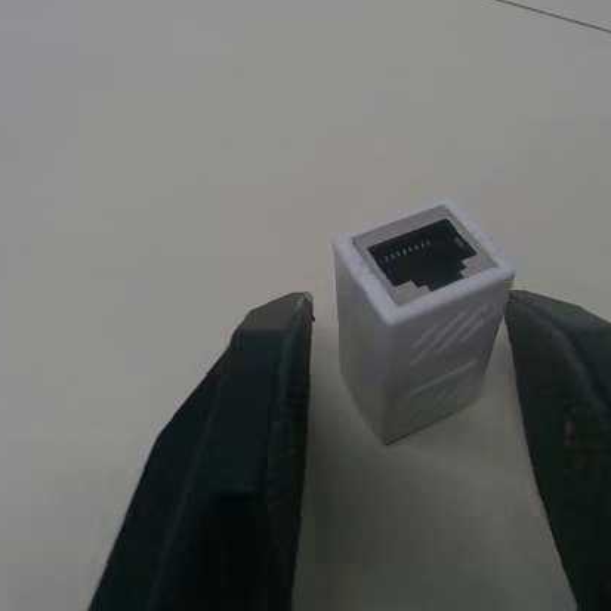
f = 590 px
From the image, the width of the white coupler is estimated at 3.0 centimetres.
